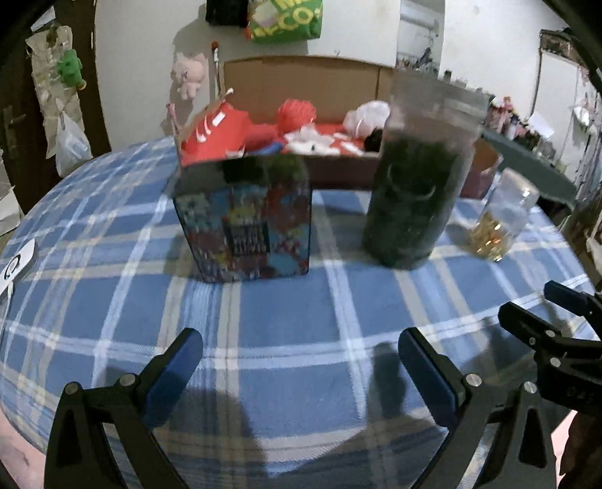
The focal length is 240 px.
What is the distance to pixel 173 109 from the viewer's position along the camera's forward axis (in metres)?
0.999

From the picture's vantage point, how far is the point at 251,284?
143 millimetres

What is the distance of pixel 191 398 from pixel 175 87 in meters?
1.434

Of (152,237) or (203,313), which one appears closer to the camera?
(203,313)

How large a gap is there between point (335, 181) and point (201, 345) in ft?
0.589

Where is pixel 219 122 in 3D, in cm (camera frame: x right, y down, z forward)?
(-12.0, -18.3, 30.7)

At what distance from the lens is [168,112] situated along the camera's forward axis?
1060mm

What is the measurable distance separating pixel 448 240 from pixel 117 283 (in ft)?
0.889

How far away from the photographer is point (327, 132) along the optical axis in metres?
0.371

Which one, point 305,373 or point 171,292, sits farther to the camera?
point 171,292

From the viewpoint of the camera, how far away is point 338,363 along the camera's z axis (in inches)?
4.21

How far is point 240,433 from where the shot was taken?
7.8 centimetres

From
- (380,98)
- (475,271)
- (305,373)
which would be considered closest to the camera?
(305,373)

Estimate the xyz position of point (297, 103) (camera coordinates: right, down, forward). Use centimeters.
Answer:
(-0.4, -21.4, 31.6)

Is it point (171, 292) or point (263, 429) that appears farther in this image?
point (171, 292)

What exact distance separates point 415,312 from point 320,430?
88 mm

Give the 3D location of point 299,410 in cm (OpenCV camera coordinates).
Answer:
(-0.1, 7.5, 8.9)

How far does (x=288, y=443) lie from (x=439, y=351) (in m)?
0.095

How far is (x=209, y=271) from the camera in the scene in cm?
13.5

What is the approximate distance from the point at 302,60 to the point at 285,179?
367 mm

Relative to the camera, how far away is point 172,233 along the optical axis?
0.175m

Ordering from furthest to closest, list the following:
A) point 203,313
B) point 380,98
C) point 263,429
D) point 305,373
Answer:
point 380,98
point 203,313
point 305,373
point 263,429

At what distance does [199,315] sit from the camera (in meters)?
0.124
